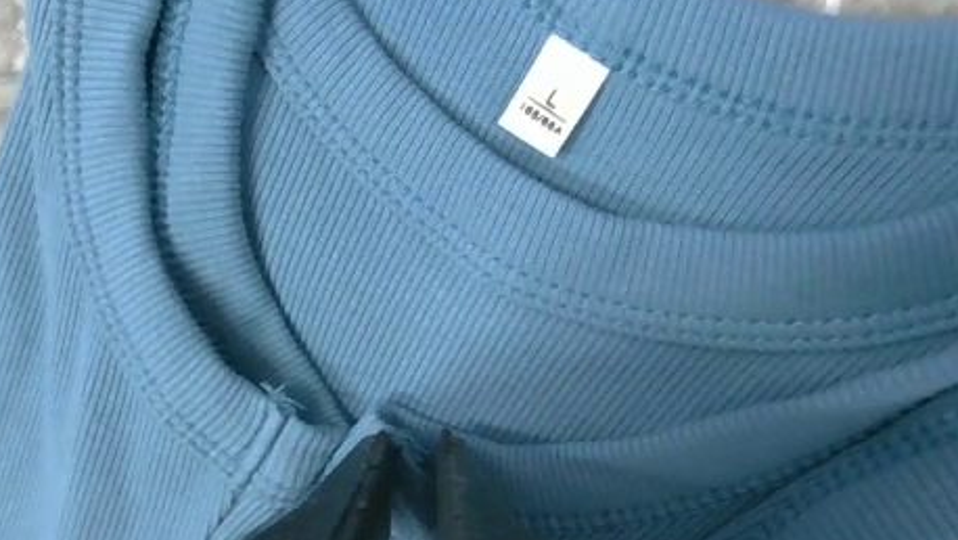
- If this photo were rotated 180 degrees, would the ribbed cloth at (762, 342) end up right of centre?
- No
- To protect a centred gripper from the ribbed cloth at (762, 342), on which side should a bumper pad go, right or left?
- Right
